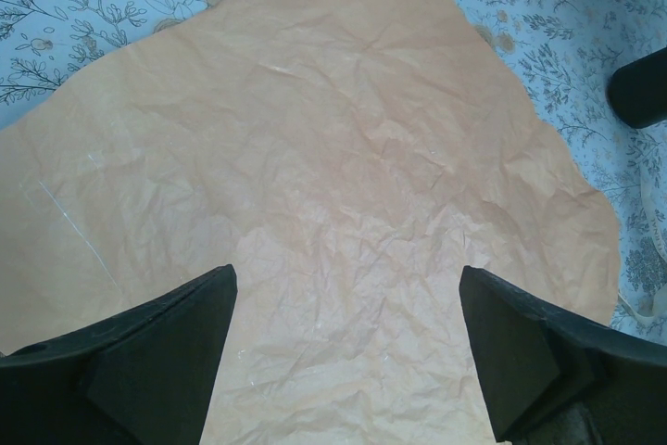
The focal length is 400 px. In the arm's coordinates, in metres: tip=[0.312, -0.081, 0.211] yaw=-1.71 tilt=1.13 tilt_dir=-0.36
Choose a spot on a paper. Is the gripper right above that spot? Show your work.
Paper: pixel (307, 141)
Spot straight below the gripper: (247, 294)
Error right in the picture ≈ 0.044 m
Error up in the picture ≈ 0.137 m
Picture right, in the arm's axes = (cos(yaw), sin(yaw)) = (cos(-1.71), sin(-1.71)) = (-0.139, -0.990)
Picture up, in the arm's axes = (-sin(yaw), cos(yaw)) = (0.990, -0.139)
Move = error right × picture right + error up × picture up = 0.044 × (-0.139, -0.990) + 0.137 × (0.990, -0.139) = (0.130, -0.063) m
New position = tip + move = (0.312, -0.081) + (0.130, -0.063) = (0.442, -0.144) m
Distance to move = √(0.130² + (-0.063)²) = 0.144 m
Lined up (within 0.02 m)? 0.144 ≥ 0.02, so no
